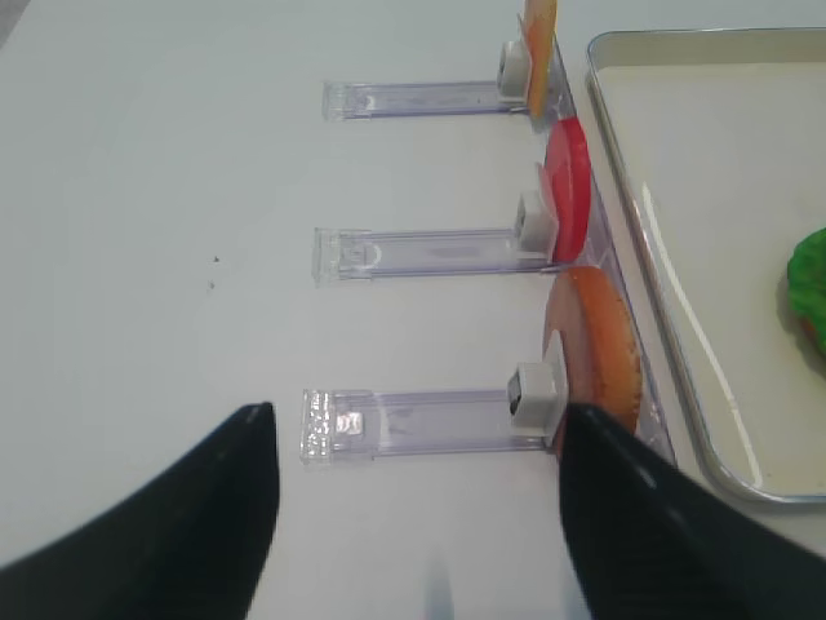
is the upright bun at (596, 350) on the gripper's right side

yes

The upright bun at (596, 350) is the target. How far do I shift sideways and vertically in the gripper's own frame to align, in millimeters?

right: 73 millimeters, then down: 48 millimeters

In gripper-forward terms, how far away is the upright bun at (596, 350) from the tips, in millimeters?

roughly 122 millimeters

